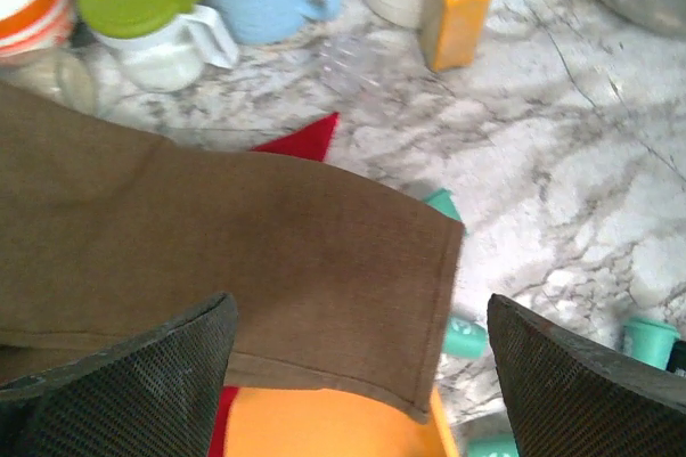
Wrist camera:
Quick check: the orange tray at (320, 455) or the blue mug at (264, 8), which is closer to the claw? the orange tray
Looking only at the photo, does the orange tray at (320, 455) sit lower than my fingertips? yes
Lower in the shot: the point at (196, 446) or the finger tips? the point at (196, 446)
